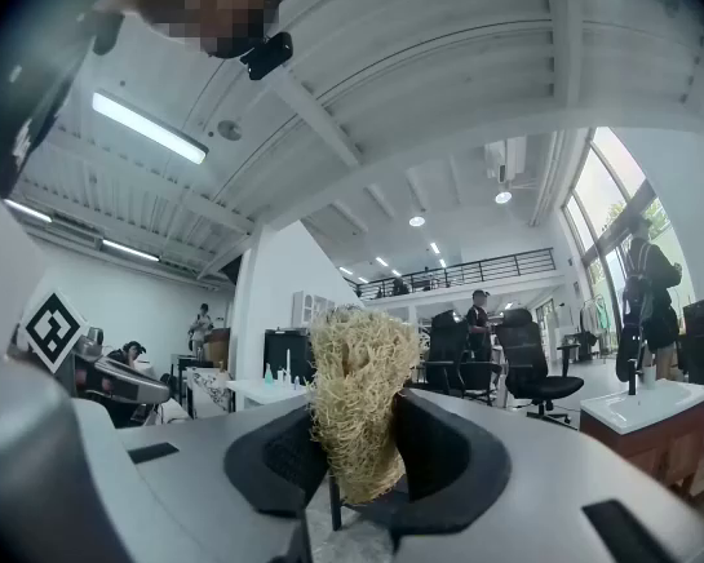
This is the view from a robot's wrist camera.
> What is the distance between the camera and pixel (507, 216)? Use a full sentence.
Pixel (507, 216) is at a depth of 201.7 inches.
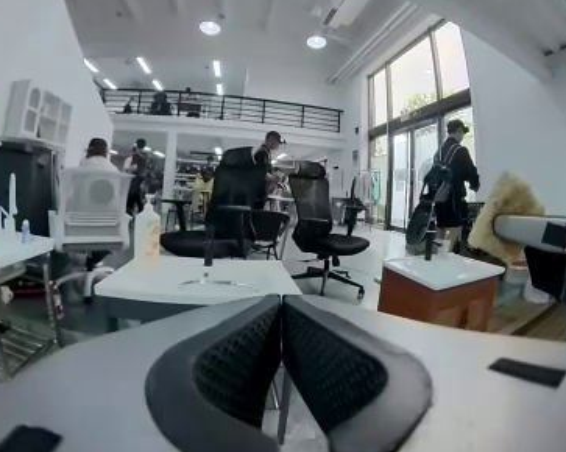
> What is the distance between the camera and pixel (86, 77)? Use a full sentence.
Pixel (86, 77) is at a depth of 106.7 inches.
